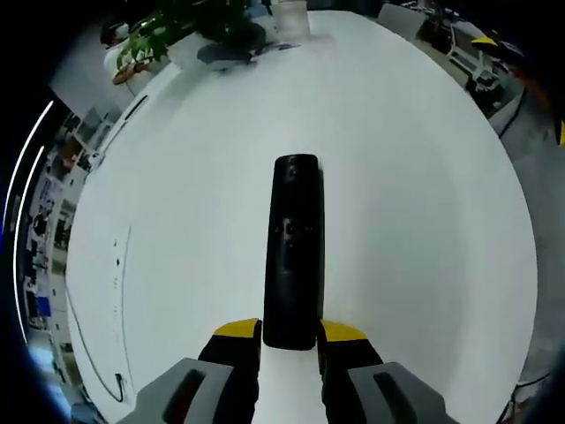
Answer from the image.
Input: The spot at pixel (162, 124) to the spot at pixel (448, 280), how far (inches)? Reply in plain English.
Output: The distance is about 18.7 in.
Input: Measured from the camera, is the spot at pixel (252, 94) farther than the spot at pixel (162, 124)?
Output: No.
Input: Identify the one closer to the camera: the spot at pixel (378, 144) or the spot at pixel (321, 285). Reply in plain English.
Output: Should be the spot at pixel (321, 285).
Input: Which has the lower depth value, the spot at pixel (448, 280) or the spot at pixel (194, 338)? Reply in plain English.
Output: The spot at pixel (448, 280), I think.
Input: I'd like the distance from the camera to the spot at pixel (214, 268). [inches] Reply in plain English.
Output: It's roughly 6.0 in from the lens.
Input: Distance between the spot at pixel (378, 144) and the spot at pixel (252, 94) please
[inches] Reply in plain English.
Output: 7.5 in or so.
